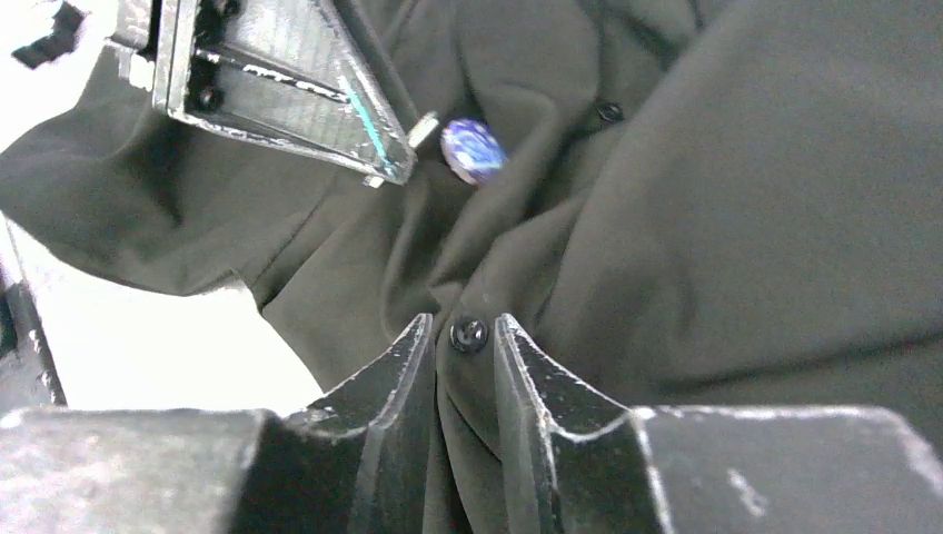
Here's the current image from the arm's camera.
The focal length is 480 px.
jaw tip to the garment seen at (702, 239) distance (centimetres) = 9.3
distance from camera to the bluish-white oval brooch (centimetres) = 23.9
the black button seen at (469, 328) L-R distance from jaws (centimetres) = right by 0.2
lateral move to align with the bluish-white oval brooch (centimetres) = right by 0.4
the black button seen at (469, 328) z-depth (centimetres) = 17.9
